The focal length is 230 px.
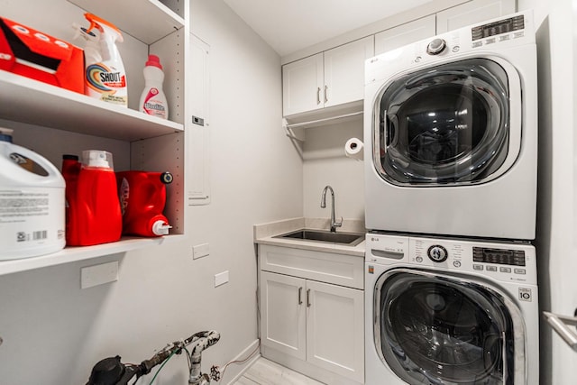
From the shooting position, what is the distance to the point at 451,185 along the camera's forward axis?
3.74 feet

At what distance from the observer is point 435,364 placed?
3.86 ft

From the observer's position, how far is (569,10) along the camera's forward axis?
2.74 feet

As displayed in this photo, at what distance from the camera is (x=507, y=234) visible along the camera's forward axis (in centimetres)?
103

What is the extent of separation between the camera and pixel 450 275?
1116 millimetres

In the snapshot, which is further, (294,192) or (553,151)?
(294,192)

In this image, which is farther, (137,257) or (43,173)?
(137,257)

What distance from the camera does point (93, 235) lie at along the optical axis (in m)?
0.67

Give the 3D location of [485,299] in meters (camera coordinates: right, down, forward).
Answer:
(0.92, 0.50, 1.05)

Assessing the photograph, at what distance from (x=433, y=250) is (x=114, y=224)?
136cm

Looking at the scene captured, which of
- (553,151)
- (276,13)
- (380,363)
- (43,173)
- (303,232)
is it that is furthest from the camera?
(303,232)

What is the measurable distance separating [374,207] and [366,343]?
0.79m

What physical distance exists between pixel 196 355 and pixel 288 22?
229cm

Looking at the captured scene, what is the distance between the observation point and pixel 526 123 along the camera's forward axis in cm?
101

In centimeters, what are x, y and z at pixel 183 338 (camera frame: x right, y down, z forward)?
(-59, 83, 128)

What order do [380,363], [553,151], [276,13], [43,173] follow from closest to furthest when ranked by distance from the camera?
1. [43,173]
2. [553,151]
3. [380,363]
4. [276,13]

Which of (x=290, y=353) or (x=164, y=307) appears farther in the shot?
(x=290, y=353)

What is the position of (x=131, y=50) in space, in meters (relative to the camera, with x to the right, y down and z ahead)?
(-0.67, -0.60, 0.96)

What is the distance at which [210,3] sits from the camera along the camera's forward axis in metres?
1.46

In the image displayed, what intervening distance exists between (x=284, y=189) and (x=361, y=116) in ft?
3.16

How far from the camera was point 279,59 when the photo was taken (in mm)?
2182

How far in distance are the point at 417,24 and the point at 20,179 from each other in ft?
7.25

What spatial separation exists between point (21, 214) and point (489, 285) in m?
1.65
